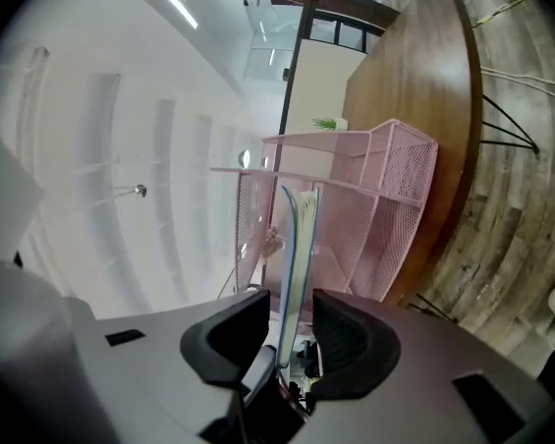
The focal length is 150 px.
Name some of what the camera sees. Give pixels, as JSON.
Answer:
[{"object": "blue notebook", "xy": [297, 253]}, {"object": "pink desk organizer", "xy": [395, 179]}]

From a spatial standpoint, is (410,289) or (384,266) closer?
(410,289)

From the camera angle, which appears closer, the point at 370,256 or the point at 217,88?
the point at 370,256

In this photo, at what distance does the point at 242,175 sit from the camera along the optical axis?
15.6 cm

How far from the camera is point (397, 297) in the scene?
17.0 cm

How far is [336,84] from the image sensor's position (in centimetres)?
50.4

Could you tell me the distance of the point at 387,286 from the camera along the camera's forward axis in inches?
7.57

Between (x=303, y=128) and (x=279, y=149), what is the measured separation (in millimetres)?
153

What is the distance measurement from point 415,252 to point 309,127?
66.5cm

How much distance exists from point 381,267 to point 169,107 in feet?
13.080

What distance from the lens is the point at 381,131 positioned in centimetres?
14.4

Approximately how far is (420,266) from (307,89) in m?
0.797

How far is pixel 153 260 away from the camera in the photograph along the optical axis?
2762 mm

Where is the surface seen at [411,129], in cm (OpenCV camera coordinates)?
(15.2, -10.7, 11.4)

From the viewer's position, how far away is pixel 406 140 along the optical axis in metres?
0.123

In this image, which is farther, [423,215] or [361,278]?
[361,278]

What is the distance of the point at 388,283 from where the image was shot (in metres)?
0.191

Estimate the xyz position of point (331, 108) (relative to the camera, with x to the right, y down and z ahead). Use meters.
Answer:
(0.241, -0.523, 0.550)
